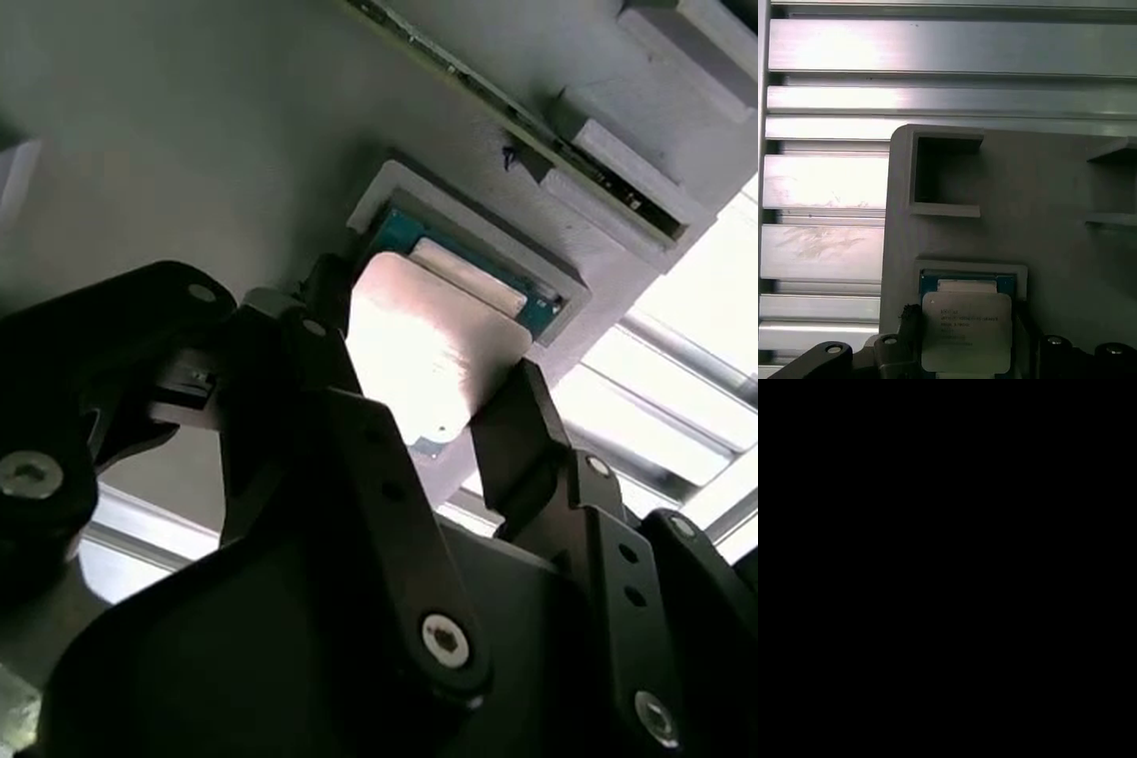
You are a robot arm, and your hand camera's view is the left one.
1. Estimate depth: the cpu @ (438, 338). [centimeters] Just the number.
14.2
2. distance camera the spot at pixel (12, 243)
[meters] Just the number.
0.155
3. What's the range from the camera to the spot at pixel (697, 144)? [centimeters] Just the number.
14.0
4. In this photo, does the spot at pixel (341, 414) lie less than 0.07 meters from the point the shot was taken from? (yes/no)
no
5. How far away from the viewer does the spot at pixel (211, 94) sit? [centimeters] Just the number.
13.5
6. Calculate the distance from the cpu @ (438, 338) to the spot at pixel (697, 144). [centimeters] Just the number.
7.3
